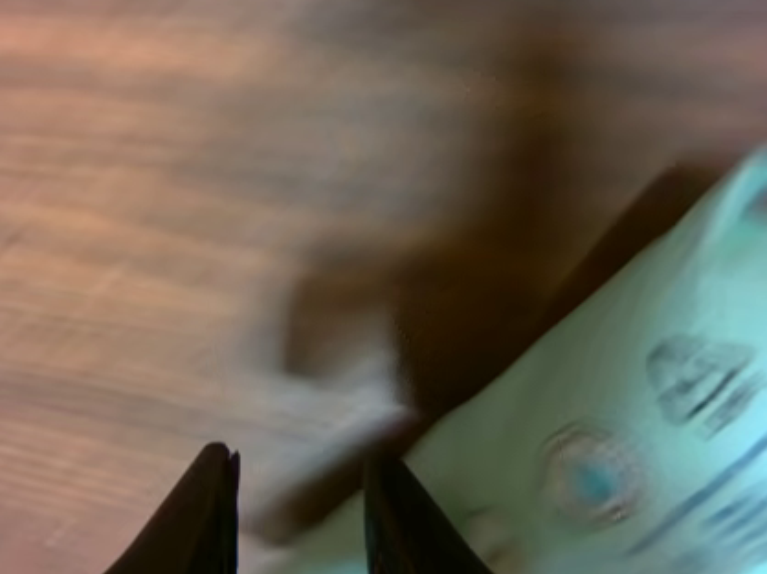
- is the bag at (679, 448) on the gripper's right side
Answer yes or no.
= Yes.
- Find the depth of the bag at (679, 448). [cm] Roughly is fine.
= 9
